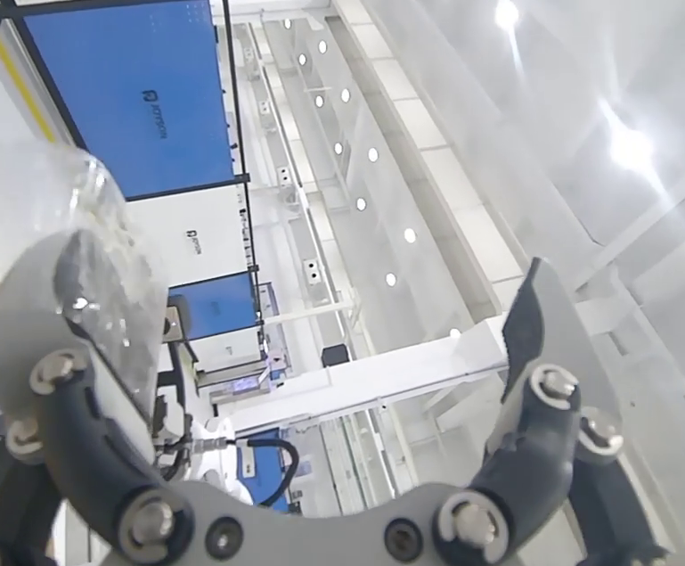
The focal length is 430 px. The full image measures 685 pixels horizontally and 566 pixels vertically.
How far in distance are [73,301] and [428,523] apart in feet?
0.258

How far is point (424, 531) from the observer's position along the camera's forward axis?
6.5 cm

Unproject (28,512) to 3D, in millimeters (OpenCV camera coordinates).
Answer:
(-56, 41, 74)

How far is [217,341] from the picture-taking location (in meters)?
5.101

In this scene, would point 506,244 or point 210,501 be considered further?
point 506,244

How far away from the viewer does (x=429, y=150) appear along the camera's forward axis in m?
5.574

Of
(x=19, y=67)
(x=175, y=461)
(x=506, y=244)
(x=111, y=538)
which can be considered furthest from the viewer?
(x=506, y=244)

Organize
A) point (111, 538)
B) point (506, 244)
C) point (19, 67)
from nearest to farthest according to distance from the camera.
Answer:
point (111, 538)
point (19, 67)
point (506, 244)

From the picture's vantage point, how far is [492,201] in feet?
17.485

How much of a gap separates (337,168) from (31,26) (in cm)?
573.8

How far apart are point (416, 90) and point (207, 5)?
4.430 meters

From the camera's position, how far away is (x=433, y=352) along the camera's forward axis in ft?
17.551

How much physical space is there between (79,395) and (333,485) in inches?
285.87

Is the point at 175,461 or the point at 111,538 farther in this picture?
the point at 175,461

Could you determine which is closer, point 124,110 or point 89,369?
point 89,369

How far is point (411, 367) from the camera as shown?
211.58 inches

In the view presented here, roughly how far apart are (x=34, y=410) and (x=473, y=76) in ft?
19.267

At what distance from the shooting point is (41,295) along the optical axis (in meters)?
0.083

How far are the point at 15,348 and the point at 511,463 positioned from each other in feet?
0.303

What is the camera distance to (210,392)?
6.023m

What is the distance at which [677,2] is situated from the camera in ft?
10.202

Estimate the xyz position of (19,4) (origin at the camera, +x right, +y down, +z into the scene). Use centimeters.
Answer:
(-154.2, -131.6, 173.3)

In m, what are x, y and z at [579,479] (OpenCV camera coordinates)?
(0.043, 0.036, 0.082)
